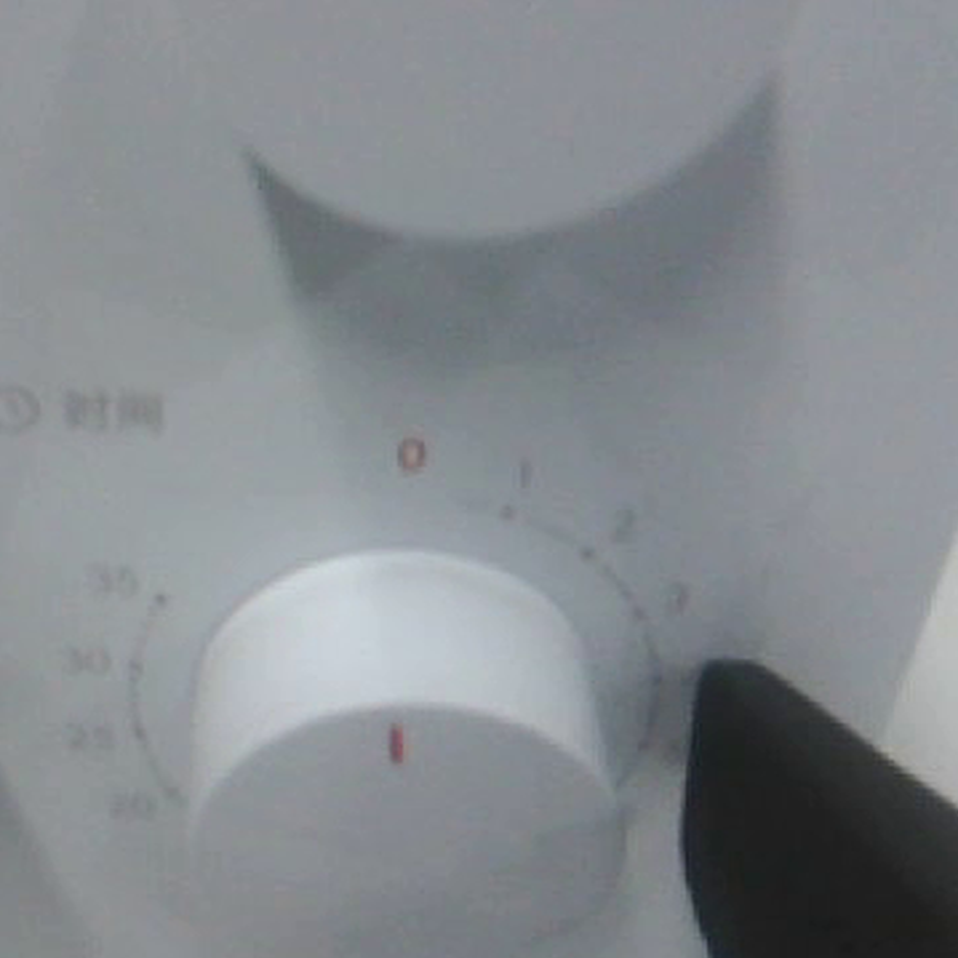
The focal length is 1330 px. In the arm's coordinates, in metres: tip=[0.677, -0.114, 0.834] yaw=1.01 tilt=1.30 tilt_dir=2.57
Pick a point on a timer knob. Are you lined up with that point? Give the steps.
Timer knob: at (398, 751)
Going straight down, the gripper lands at: (320, 746)
Offset right in the picture ~ 0.005 m
Offset up in the picture ~ -0.012 m
Picture right, in the arm's axes = (cos(yaw), sin(yaw)) = (cos(1.01), sin(1.01)) = (0.532, 0.847)
Picture up, in the arm's axes = (-sin(yaw), cos(yaw)) = (-0.847, 0.532)
Move = offset right * picture right + offset up * picture up = 0.005 * (0.532, 0.847) + (-0.012) * (-0.847, 0.532) = (0.013, -0.002) m
Goal = tip + move = (0.677, -0.114) + (0.013, -0.002) = (0.690, -0.116) m
Distance to move = sqrt(0.013**2 + (-0.002)**2) = 0.013 m
Lined up (within 0.02 m)? 0.013 < 0.02, so yes
